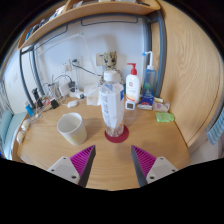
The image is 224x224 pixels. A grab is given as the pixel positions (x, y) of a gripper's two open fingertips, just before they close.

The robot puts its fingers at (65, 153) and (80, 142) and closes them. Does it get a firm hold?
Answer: No

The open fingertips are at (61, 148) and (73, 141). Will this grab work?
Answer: No

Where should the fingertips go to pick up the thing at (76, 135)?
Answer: [[67, 141], [87, 123]]

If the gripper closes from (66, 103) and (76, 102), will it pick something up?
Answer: No

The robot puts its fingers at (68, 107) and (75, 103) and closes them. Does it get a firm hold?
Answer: No

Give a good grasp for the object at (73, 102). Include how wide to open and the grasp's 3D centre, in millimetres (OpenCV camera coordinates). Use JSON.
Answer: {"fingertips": [[65, 107], [80, 104]], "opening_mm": 89, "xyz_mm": [-216, -31, 441]}

